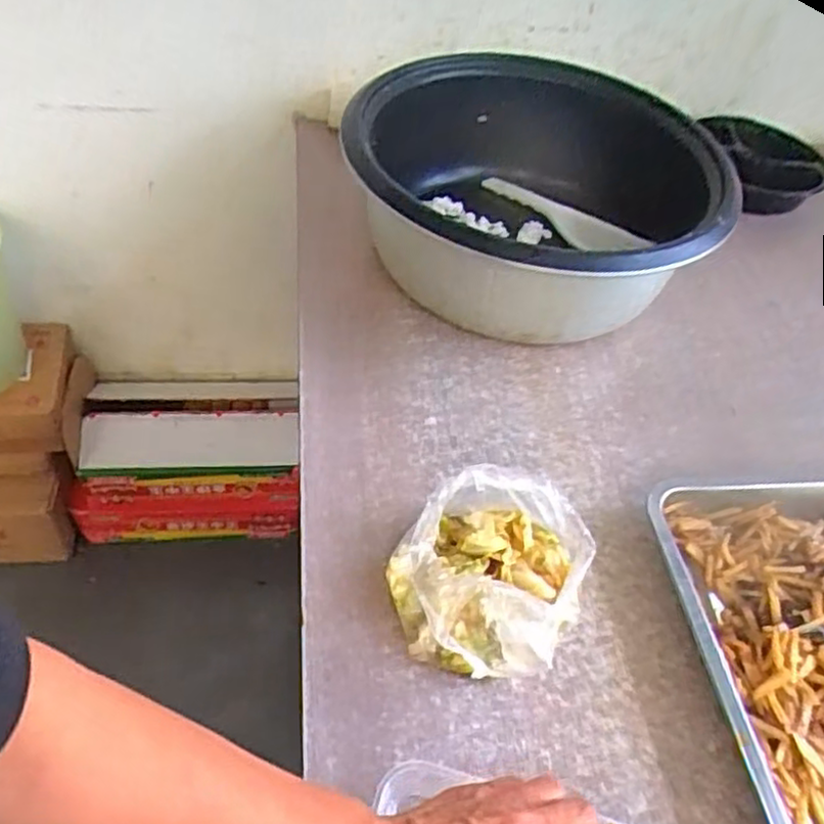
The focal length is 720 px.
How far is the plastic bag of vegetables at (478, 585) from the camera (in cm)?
56.6
